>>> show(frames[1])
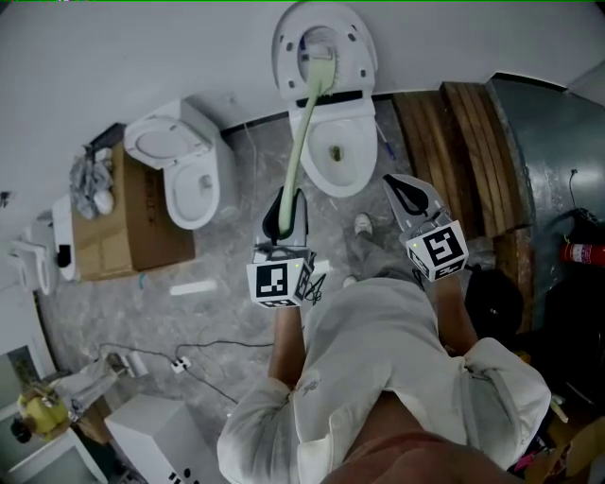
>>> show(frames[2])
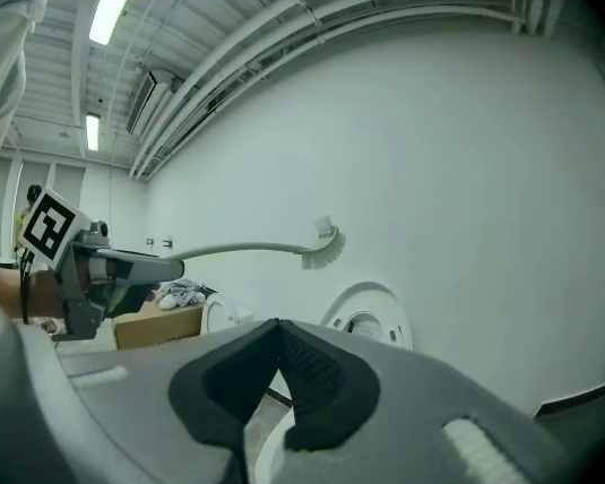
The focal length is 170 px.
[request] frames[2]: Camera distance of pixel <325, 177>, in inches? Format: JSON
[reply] {"result_in": 34.3}
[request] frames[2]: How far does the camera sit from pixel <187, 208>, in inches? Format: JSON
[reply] {"result_in": 66.3}
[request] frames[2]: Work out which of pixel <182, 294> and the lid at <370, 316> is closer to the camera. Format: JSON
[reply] {"result": "lid at <370, 316>"}
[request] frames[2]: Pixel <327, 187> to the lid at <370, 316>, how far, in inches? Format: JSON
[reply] {"result_in": 25.3}
